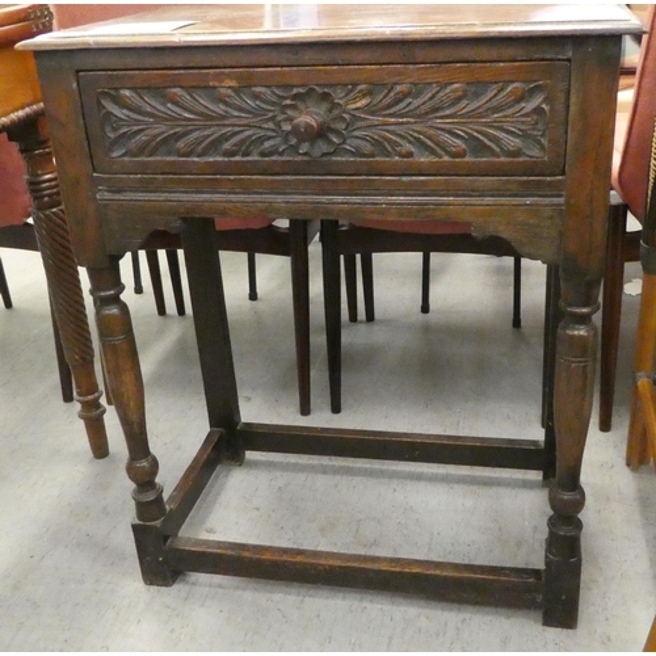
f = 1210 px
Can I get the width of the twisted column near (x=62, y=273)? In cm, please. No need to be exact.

4 cm.

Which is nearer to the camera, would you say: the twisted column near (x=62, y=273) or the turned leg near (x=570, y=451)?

The turned leg.

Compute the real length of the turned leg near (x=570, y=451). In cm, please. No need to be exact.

42 cm.

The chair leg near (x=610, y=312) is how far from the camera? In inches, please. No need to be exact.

75 in.

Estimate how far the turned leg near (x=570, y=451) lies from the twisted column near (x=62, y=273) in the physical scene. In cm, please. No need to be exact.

82 cm.

